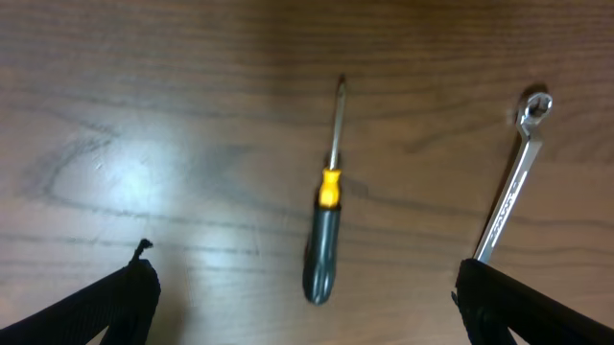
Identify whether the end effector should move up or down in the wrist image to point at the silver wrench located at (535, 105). In the wrist camera image, pointing straight at the silver wrench located at (535, 105) requires the gripper to move up.
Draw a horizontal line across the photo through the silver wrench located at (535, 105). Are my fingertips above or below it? In the photo, the fingertips are below the silver wrench located at (535, 105).
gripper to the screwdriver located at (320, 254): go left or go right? The lateral correction needed for the screwdriver located at (320, 254) is to the right.
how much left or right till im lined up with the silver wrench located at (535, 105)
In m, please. With respect to the gripper tips, the lateral displacement of the silver wrench located at (535, 105) is 0.150 m right.
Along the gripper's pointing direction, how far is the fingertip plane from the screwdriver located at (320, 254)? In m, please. Projected onto the approach axis, the distance from the fingertips to the screwdriver located at (320, 254) comes to 0.090 m.
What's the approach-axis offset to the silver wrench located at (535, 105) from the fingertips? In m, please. Measured along the approach axis, the fingertips are short of the silver wrench located at (535, 105) by 0.129 m.
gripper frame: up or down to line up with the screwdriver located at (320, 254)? In gripper coordinates, the vertical direction toward the screwdriver located at (320, 254) is down.
